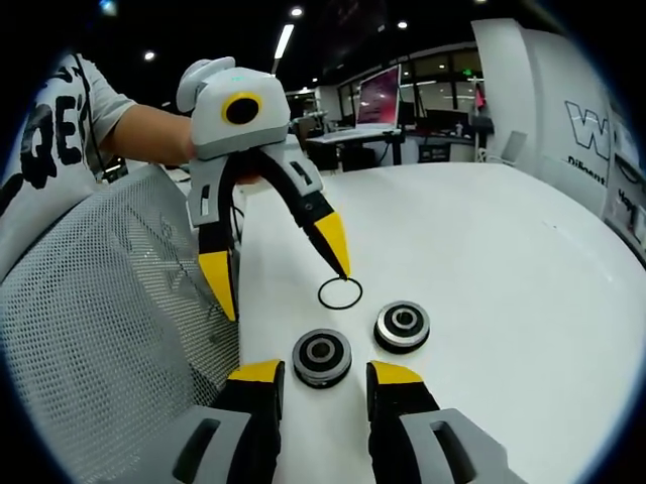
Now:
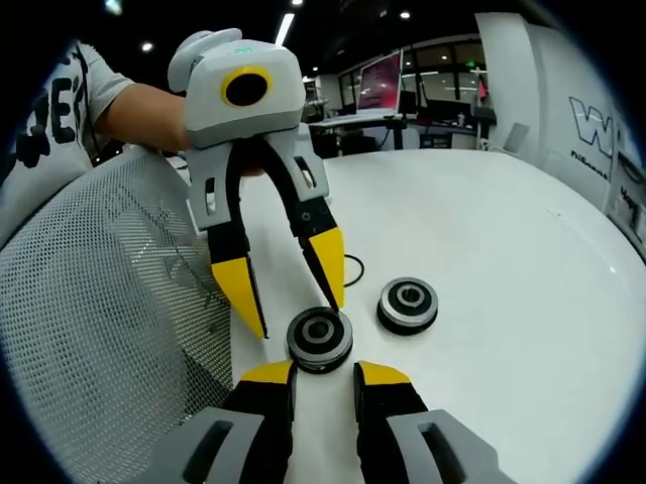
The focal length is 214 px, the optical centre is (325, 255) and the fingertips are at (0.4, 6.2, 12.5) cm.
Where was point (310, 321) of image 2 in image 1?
[313, 342]
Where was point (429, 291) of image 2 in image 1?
[422, 314]
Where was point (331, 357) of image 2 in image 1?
[332, 374]
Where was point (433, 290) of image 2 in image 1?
[425, 313]
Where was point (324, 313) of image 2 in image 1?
[325, 334]
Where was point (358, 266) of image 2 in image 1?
[357, 288]
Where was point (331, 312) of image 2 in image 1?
[332, 333]
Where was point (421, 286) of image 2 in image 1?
[414, 309]
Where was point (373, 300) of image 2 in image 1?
[370, 322]
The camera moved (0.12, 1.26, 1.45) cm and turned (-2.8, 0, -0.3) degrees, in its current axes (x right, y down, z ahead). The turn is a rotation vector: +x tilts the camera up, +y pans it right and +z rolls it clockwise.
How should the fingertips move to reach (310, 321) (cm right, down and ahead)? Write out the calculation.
Match in image 1: (313, 342)
Lens distortion: small
Corrected for the turn = (313, 342) rotated by (2.8, 0, 0.3) degrees = (313, 330)
Disparity in y = 330 - 321 = 9 px, too small to triangulate
Estimated depth ≈ 13.3 cm
Right of the camera = (x - centre x) * depth / focal length = (310 - 325) * 13.3 / 214 = -0.9 cm
Down from the camera = (y - centre y) * depth / focal length = (321 - 255) * 13.3 / 214 = 4.1 cm
Offset = (right, down, depth) - fingertips = (-0.9, 4.1, 13.3) - (0.4, 6.2, 12.5) = (-1.3, -2.1, 0.8) cm
Between the fingers? no
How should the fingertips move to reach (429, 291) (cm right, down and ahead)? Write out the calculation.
Match in image 1: (422, 314)
Lens distortion: too large to triangulate
Estimated depth ≈ 13.5 cm
Right of the camera ≈ 7.2 cm
Down from the camera ≈ 2.5 cm
Offset = (right, down, depth) - fingertips = (7.2, 2.5, 13.5) - (0.4, 6.2, 12.5) = (6.8, -3.7, 1.0) cm
Between the fingers? no
